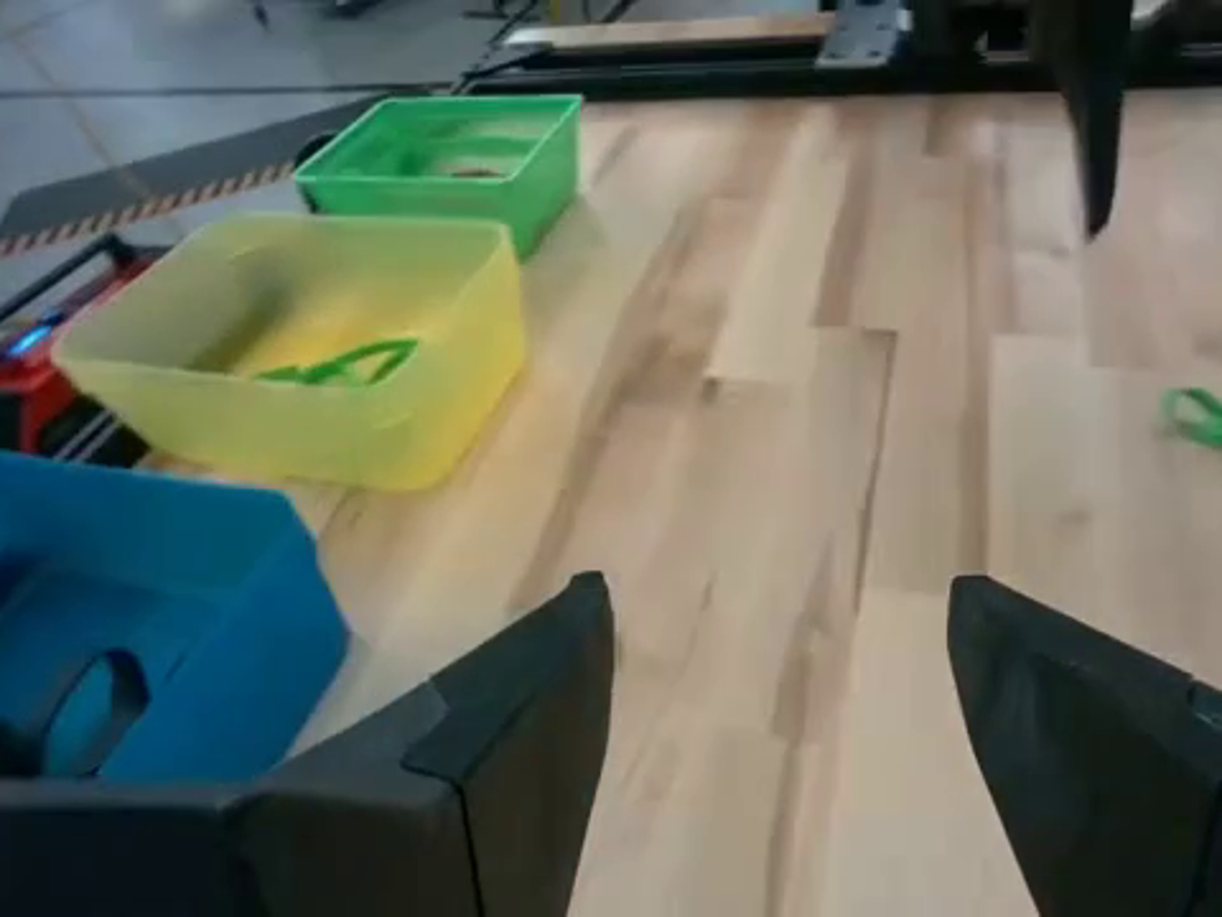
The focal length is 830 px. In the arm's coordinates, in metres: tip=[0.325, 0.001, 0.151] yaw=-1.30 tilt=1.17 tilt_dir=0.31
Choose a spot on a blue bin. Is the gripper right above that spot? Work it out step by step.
Blue bin: pixel (59, 561)
Spot straight below the gripper: below the image
Error right in the image ≈ -0.304 m
Error up in the image ≈ 0.160 m
Image right, in the arm's axes = (cos(yaw), sin(yaw)) = (cos(-1.30), sin(-1.30)) = (0.267, -0.964)
Image up, in the arm's axes = (-sin(yaw), cos(yaw)) = (0.964, 0.267)
Move = error right * image right + error up * image up = -0.304 * (0.267, -0.964) + 0.160 * (0.964, 0.267) = (0.073, 0.336) m
Target = tip + move = (0.325, 0.001) + (0.073, 0.336) = (0.398, 0.337) m
Length of the move = sqrt(0.073^2 + 0.336^2) = 0.344 m
Lined up (within 0.02 m)? 0.344 >= 0.02, so no
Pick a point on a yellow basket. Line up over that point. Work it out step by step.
Yellow basket: pixel (281, 291)
Spot straight below the gripper: below the image
Error right in the image ≈ -0.264 m
Error up in the image ≈ 0.337 m
Image right, in the arm's axes = (cos(yaw), sin(yaw)) = (cos(-1.30), sin(-1.30)) = (0.267, -0.964)
Image up, in the arm's axes = (-sin(yaw), cos(yaw)) = (0.964, 0.267)
Move = error right * image right + error up * image up = -0.264 * (0.267, -0.964) + 0.337 * (0.964, 0.267) = (0.254, 0.344) m
Target = tip + move = (0.325, 0.001) + (0.254, 0.344) = (0.579, 0.345) m
Length of the move = sqrt(0.254^2 + 0.344^2) = 0.428 m
Already lined up (within 0.02 m)? 0.428 >= 0.02, so no
